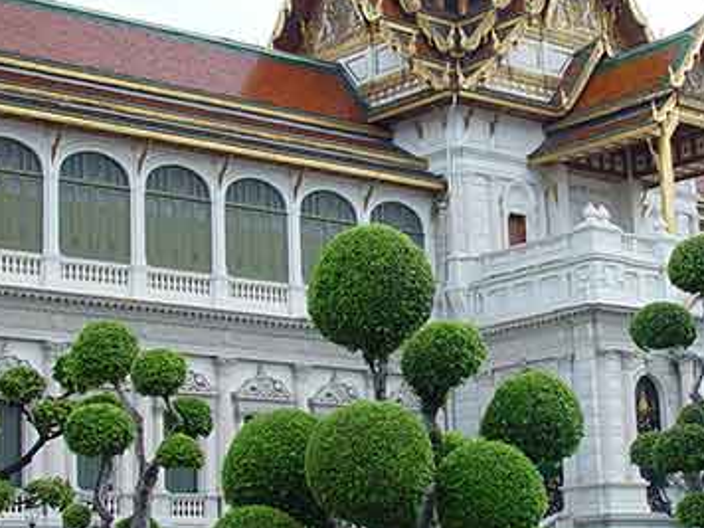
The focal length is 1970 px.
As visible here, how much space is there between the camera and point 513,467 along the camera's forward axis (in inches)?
811

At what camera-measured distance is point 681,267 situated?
2583 cm

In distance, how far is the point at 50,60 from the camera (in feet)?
132

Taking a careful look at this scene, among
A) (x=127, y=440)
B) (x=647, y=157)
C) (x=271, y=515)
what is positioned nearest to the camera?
(x=271, y=515)

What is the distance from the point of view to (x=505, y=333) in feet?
142

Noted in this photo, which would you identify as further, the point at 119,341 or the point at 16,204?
the point at 16,204

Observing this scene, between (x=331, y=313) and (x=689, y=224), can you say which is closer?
(x=331, y=313)

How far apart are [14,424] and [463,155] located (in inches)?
513

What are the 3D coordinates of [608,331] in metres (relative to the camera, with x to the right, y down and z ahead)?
(5.46, 1.44, 41.81)

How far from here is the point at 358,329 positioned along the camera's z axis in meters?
21.5

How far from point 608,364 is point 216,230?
875cm

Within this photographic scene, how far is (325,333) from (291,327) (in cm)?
1923

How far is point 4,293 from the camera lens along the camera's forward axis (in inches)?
1458

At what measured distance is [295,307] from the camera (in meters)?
41.5

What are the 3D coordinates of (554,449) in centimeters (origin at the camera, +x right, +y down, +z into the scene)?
(226, 207, 2189)

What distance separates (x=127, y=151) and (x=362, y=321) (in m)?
19.2

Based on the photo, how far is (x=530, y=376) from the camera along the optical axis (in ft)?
72.5

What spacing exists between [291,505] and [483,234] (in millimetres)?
24117

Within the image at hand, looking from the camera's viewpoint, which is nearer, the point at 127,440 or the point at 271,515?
the point at 271,515

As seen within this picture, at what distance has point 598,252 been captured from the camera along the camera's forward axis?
4198cm

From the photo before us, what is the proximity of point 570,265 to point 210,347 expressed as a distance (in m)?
7.97

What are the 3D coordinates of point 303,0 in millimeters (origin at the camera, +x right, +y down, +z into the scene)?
(-1254, -6798, 50772)

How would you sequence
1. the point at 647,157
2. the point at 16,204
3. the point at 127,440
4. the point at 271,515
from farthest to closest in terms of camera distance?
1. the point at 647,157
2. the point at 16,204
3. the point at 127,440
4. the point at 271,515
